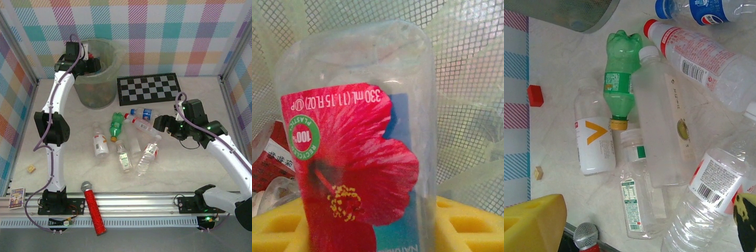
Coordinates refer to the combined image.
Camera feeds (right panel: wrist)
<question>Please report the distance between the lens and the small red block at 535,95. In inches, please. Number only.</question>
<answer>24.0</answer>
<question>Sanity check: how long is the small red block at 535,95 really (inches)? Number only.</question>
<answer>2.6</answer>
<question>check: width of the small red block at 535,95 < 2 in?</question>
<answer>yes</answer>
